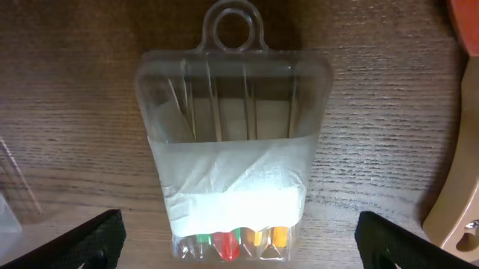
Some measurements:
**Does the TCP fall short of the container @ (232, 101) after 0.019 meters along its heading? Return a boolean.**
True

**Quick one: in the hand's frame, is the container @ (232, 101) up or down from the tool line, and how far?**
Up: 0.039 meters

